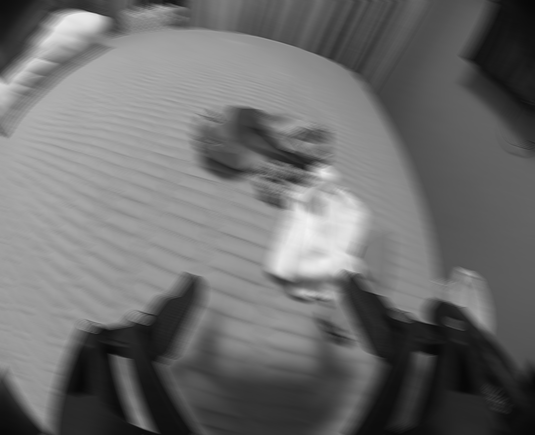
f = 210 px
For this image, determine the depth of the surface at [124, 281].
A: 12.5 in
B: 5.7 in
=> B: 5.7 in
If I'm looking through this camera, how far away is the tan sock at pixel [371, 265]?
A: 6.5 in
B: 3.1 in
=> A: 6.5 in
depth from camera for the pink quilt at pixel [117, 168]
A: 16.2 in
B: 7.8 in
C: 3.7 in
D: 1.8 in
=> B: 7.8 in
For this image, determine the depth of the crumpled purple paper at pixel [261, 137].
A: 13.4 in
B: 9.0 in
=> B: 9.0 in
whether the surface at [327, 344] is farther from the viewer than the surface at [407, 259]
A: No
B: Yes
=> A: No
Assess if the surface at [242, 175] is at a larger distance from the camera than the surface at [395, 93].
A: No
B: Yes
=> A: No
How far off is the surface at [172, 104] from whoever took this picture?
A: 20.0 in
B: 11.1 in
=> B: 11.1 in
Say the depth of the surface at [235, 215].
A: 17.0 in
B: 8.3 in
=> B: 8.3 in
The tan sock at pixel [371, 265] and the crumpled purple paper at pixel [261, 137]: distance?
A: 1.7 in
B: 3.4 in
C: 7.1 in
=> C: 7.1 in
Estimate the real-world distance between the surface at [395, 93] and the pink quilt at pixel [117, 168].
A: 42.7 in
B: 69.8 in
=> B: 69.8 in
